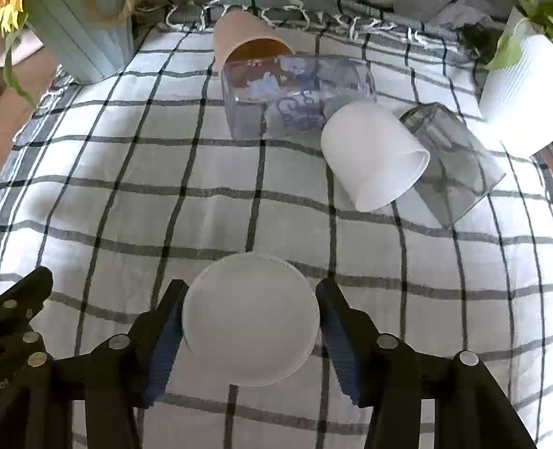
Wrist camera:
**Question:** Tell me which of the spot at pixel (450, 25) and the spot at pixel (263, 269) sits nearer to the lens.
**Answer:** the spot at pixel (263, 269)

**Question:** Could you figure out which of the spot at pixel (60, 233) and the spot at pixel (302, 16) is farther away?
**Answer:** the spot at pixel (302, 16)

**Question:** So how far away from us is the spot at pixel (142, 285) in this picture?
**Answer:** 19 centimetres

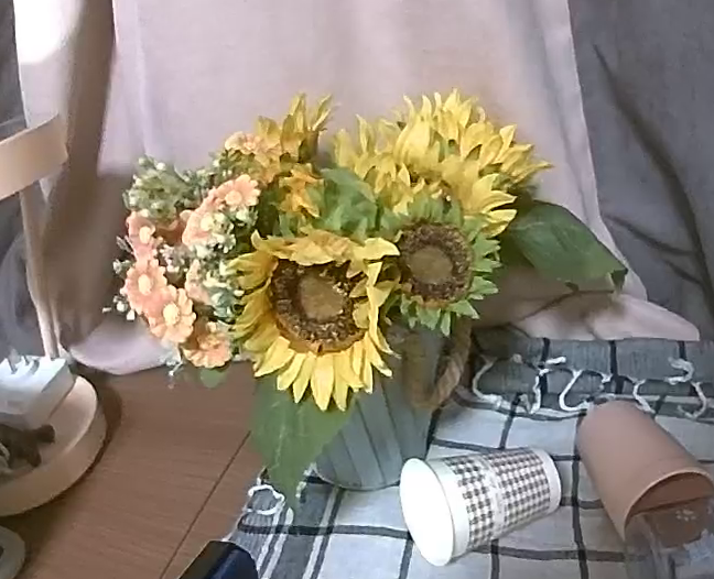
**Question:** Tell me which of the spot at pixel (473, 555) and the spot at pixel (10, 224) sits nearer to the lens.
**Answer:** the spot at pixel (473, 555)

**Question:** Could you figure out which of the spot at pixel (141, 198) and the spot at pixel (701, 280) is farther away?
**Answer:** the spot at pixel (701, 280)

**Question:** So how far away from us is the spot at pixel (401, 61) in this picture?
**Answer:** 51 centimetres

